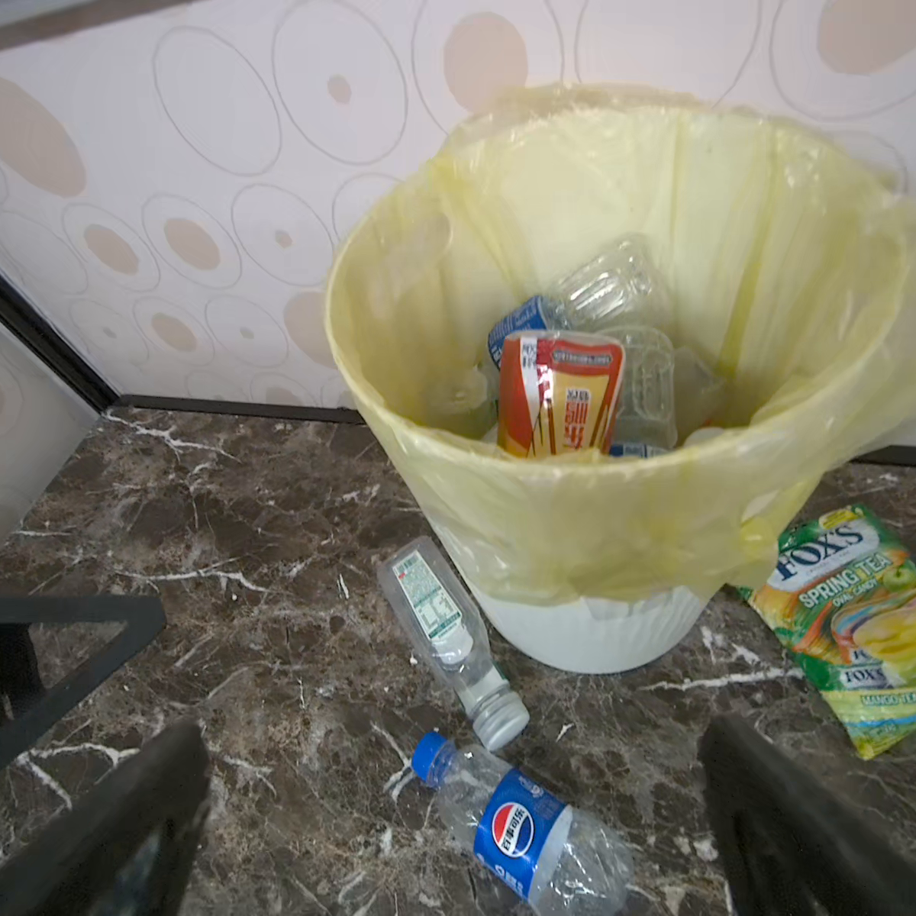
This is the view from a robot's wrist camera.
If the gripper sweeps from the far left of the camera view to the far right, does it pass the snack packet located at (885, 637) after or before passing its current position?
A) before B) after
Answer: B
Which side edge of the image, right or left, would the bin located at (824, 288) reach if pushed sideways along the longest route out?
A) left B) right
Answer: A
